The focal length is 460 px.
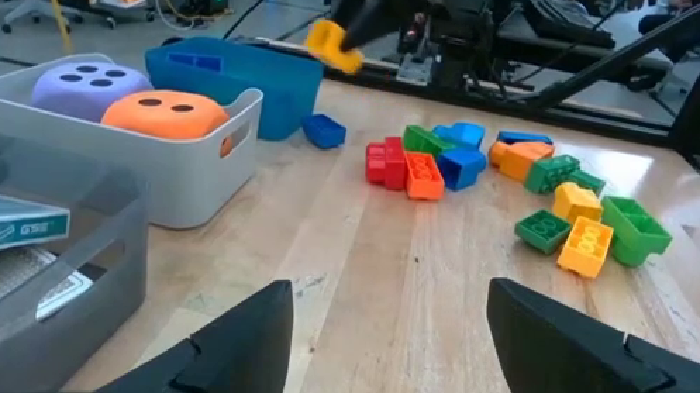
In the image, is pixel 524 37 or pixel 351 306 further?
pixel 524 37

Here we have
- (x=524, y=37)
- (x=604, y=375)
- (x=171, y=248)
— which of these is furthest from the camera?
(x=524, y=37)

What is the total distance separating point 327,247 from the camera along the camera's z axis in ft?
1.231

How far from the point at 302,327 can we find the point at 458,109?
52.9cm

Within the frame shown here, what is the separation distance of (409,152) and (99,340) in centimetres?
34.0

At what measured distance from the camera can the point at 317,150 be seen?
20.89 inches

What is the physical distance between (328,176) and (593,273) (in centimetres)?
26.1

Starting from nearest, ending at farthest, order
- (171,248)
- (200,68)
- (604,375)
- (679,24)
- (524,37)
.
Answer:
(604,375), (171,248), (200,68), (679,24), (524,37)

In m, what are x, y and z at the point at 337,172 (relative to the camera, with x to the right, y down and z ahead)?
(-0.014, -0.025, 0.491)

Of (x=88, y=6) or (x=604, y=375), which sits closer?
(x=604, y=375)

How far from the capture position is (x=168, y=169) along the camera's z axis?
1.087ft

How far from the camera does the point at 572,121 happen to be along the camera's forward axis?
72.2 centimetres

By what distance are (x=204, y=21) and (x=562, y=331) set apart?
3890 mm

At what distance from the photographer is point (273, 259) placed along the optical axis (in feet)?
1.156

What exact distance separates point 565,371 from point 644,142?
30.26 inches

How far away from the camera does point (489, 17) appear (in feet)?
2.297

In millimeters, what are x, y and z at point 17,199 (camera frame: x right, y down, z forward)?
(-225, 2, 304)

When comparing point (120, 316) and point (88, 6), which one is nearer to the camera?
point (120, 316)

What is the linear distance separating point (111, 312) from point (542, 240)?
1.115 ft

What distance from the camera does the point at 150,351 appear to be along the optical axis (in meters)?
0.266

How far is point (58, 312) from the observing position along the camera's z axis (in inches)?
8.76

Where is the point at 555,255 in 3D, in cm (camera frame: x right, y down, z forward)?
(18.4, 5.3, 40.6)

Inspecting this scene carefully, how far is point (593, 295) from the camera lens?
36.6 centimetres
